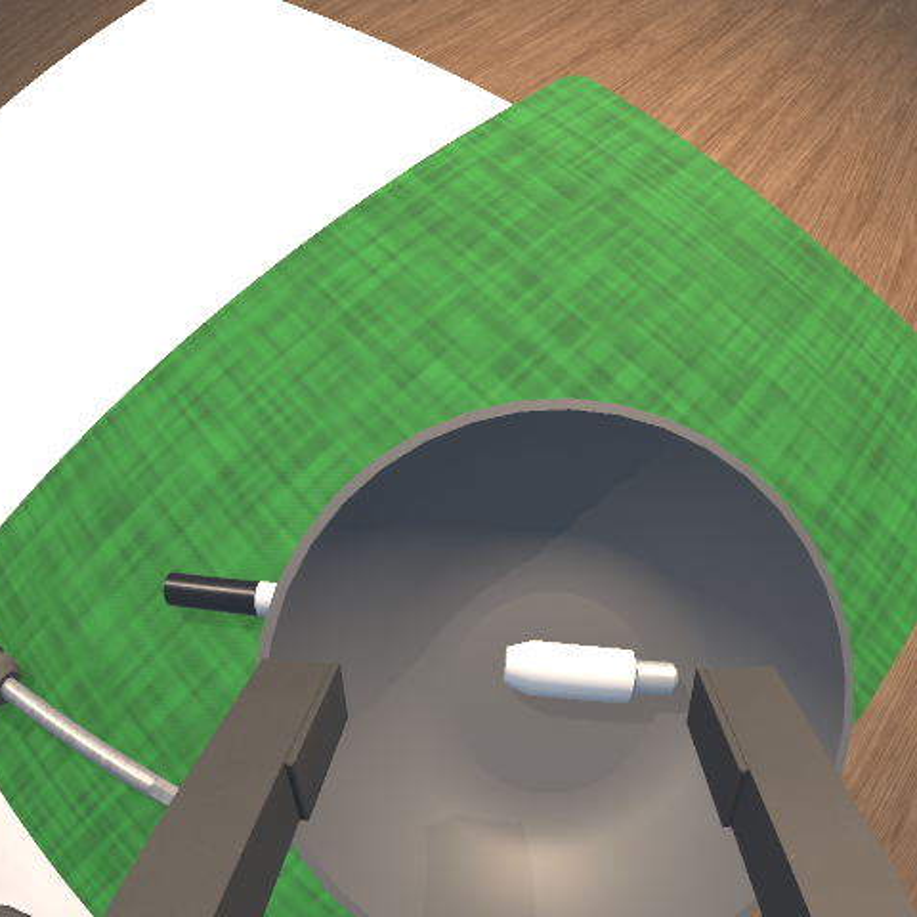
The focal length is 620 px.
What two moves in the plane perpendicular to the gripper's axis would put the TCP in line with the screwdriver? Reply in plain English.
Adjust 167 millimeters left and 36 millimeters down.
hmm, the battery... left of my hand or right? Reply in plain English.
Left, as far as I can tell.
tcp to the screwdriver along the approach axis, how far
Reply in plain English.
Roughly 23 millimeters.
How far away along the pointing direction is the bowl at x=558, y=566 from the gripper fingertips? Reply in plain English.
About 73 millimeters.
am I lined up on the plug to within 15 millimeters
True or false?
false
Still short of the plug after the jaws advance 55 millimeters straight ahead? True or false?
false
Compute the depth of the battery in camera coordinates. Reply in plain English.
It's roughly 165 millimeters from the lens.
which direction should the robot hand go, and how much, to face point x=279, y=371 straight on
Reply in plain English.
Move 82 millimeters left and 50 millimeters up to align with point x=279, y=371.
